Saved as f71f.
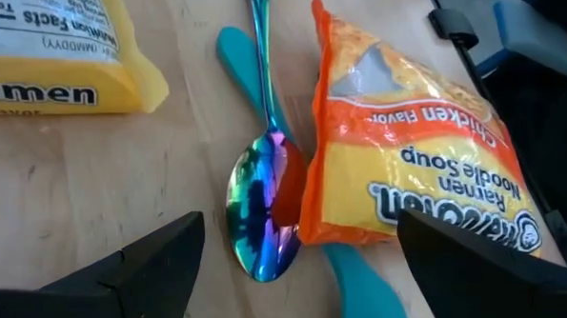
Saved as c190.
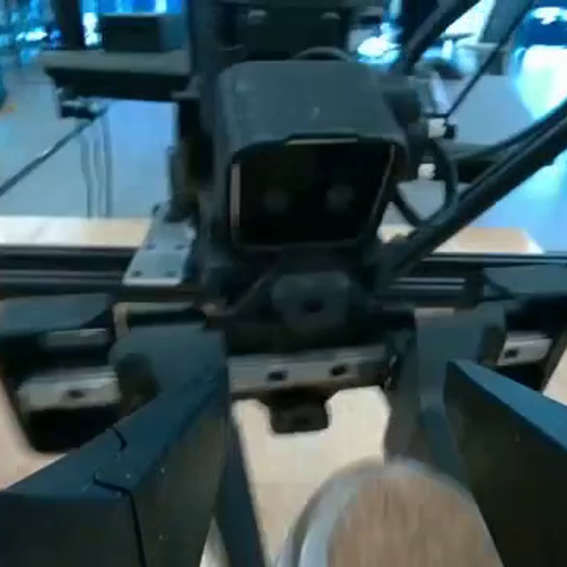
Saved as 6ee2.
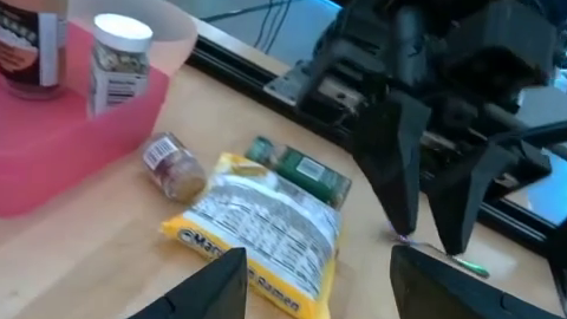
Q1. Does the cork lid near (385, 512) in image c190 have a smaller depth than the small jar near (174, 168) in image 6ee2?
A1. yes

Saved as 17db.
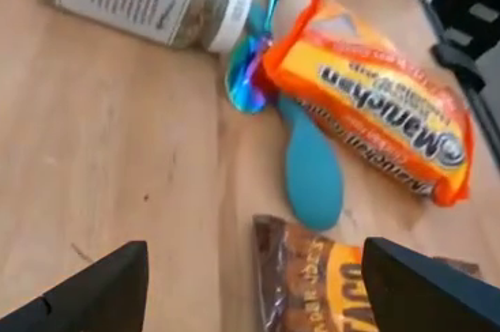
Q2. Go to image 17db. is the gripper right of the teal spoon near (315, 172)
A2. no

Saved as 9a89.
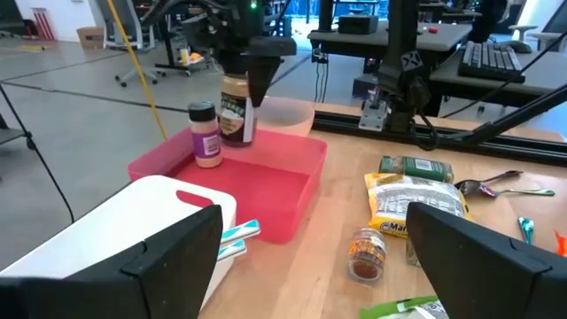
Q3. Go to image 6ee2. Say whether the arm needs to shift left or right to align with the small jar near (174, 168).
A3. left

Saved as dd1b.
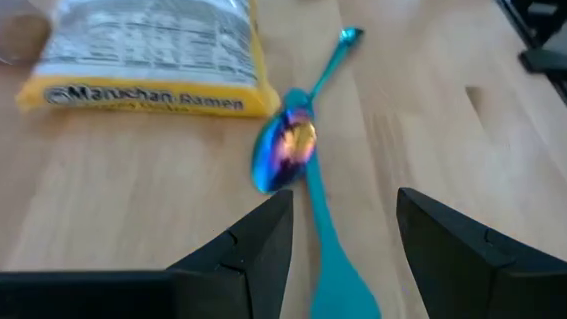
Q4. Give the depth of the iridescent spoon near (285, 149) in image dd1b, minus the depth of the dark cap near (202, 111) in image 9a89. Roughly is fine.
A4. -287 mm

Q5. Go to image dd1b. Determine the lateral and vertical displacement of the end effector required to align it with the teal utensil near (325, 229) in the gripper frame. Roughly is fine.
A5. 3 mm left; 50 mm down

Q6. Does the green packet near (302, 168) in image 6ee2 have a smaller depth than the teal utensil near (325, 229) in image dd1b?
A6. no

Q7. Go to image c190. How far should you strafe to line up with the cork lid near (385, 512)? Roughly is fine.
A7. 7 mm right

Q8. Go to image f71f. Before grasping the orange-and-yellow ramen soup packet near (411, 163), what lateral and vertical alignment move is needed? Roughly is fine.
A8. 47 mm right; 14 mm up

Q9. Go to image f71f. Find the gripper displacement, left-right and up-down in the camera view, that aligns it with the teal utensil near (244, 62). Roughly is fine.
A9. 22 mm left; 52 mm up

